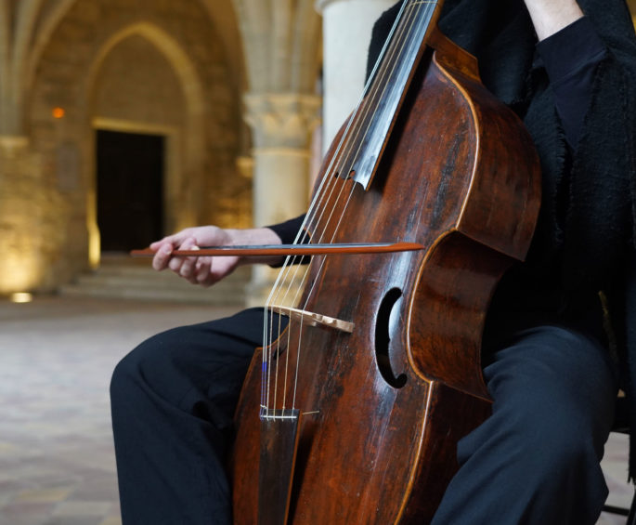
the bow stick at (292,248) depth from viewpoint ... 66.2 in
